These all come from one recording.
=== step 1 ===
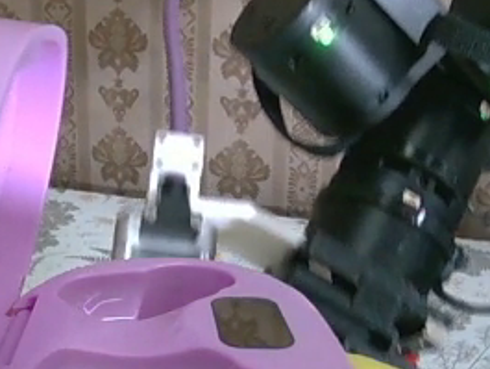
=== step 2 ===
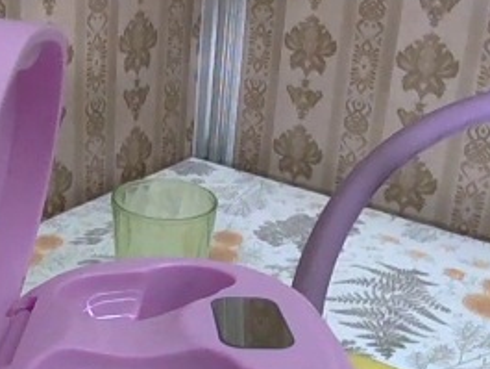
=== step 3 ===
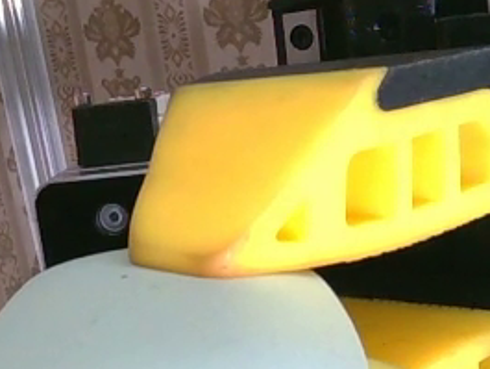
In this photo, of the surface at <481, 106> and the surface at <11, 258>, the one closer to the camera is the surface at <481, 106>.
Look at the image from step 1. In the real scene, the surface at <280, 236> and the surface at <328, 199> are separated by 3.4 centimetres, point to point.
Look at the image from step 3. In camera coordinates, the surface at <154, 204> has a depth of 9.5 centimetres.
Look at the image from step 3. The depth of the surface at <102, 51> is 77.1 centimetres.
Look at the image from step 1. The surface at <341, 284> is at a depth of 26.4 centimetres.
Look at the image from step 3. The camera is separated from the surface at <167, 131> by 10.4 centimetres.
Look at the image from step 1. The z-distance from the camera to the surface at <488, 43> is 29.1 centimetres.
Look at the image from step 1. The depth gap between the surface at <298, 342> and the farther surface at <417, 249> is 21.5 centimetres.
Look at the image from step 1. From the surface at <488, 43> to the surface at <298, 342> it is 23.9 centimetres.
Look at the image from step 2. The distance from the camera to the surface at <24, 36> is 6.3 centimetres.
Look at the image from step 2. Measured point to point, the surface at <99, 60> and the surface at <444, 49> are 37.3 centimetres apart.
